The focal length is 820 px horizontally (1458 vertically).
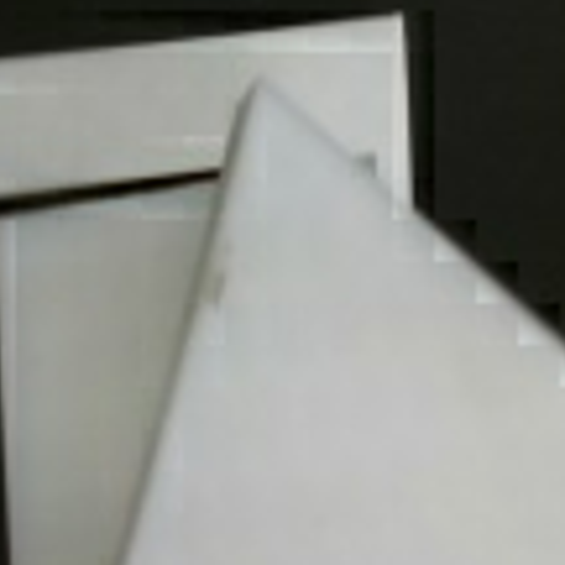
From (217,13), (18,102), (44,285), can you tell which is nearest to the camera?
(44,285)

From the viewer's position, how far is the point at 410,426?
9.3 centimetres

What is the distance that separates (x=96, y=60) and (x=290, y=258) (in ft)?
0.481

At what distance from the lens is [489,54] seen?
0.886ft

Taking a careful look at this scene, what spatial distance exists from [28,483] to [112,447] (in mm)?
12

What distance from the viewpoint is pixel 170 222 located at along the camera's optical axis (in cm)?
12.0

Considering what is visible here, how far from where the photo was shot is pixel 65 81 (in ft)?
0.729

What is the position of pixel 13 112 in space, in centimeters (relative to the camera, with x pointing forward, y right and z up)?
(22.0, -7.2, 2.6)

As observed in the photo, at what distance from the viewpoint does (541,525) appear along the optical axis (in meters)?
0.096

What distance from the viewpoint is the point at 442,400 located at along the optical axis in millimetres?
93

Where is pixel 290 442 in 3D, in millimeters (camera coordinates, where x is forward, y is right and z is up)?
(91, 1, -10)

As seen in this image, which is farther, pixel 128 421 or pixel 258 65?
pixel 258 65

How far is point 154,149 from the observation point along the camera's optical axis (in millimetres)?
228

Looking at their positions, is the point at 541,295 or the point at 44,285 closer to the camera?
the point at 44,285

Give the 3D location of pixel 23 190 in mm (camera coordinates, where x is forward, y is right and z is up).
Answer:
(223, -70, 14)

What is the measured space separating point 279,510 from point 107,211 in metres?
0.042

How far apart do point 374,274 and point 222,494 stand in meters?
0.022

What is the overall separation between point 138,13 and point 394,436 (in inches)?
7.06

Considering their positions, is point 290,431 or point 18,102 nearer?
point 290,431

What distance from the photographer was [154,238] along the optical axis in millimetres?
120

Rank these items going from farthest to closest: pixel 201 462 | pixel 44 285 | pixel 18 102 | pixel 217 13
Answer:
pixel 217 13, pixel 18 102, pixel 44 285, pixel 201 462

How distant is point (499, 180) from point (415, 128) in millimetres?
30

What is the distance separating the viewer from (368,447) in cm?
9.2
